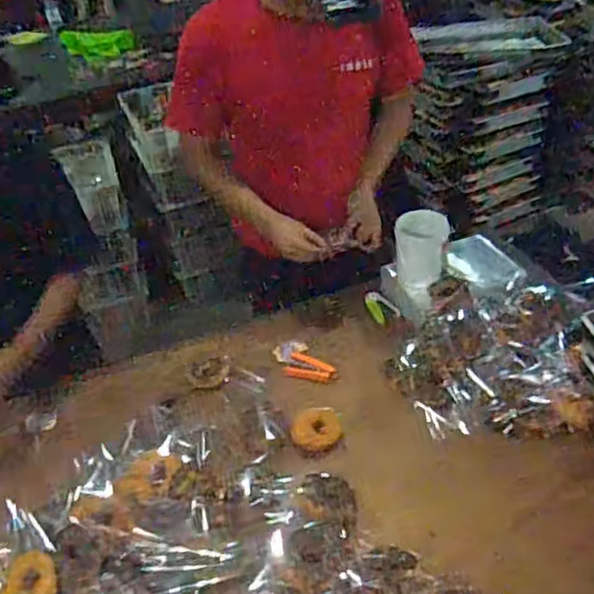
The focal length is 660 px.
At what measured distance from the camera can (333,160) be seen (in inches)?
52.40

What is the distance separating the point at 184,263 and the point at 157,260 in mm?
54

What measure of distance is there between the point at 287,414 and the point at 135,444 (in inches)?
10.27

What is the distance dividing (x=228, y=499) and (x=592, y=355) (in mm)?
603

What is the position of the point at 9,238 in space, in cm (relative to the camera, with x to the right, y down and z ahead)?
(-52.4, -10.6, 121.4)

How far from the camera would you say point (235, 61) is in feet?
4.19

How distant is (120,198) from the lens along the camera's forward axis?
1303mm

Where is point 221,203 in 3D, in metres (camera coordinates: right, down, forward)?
(-0.154, -0.191, 1.355)

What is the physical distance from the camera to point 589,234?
134.9 centimetres

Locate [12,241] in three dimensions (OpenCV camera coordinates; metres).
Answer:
(-0.519, -0.101, 1.215)

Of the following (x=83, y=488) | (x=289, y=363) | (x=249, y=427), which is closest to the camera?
(x=83, y=488)

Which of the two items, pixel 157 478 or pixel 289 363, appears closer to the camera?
pixel 157 478

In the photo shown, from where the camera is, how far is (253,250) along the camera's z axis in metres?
1.37

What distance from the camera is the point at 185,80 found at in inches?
50.47

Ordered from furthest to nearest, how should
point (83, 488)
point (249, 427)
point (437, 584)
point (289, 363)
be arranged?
point (289, 363) > point (249, 427) > point (83, 488) > point (437, 584)

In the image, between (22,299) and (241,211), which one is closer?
(22,299)

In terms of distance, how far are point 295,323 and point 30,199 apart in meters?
0.55

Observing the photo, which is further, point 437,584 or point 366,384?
point 366,384

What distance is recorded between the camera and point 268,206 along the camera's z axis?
4.465ft

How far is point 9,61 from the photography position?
117.2 centimetres

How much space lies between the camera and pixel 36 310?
122.6 centimetres

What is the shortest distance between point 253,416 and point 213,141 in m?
0.56

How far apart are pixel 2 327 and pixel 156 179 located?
0.40m
